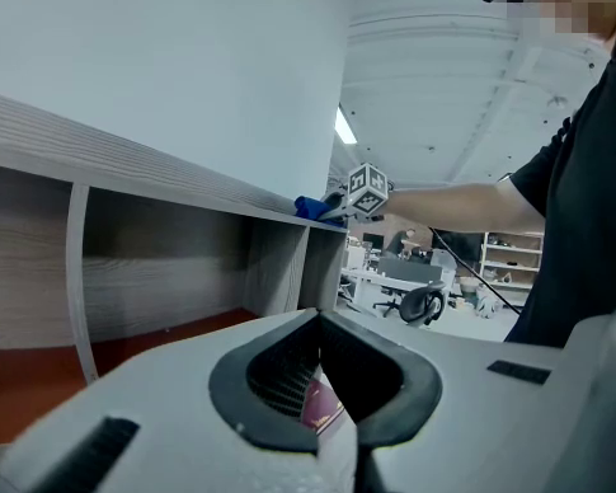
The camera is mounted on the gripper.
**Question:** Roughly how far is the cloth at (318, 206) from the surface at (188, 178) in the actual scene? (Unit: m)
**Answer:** 0.31 m

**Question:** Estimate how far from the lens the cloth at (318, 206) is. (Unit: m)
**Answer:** 0.48 m

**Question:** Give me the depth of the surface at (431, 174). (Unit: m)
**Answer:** 3.66 m

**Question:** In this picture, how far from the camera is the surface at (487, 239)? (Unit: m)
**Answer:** 3.46 m

